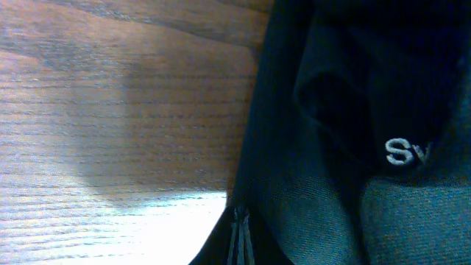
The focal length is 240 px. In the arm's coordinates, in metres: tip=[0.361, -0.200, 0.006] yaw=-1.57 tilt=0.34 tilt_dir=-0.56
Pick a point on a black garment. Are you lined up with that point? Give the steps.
Black garment: pixel (352, 190)
Spot straight below the gripper: (228, 198)
Gap right in the image ≈ 0.062 m
Gap up in the image ≈ 0.001 m
Image right, in the arm's axes = (cos(yaw), sin(yaw)) = (cos(-1.57), sin(-1.57)) = (0.001, -1.000)
Image up, in the arm's axes = (-sin(yaw), cos(yaw)) = (1.000, 0.001)
Move = gap right × image right + gap up × image up = 0.062 × (0.001, -1.000) + 0.001 × (1.000, 0.001) = (0.001, -0.062) m
Target = tip + move = (0.361, -0.200) + (0.001, -0.062) = (0.362, -0.262) m
Length of the move = √(0.001² + (-0.062)²) = 0.062 m
Lined up (within 0.02 m)? 0.062 ≥ 0.02, so no
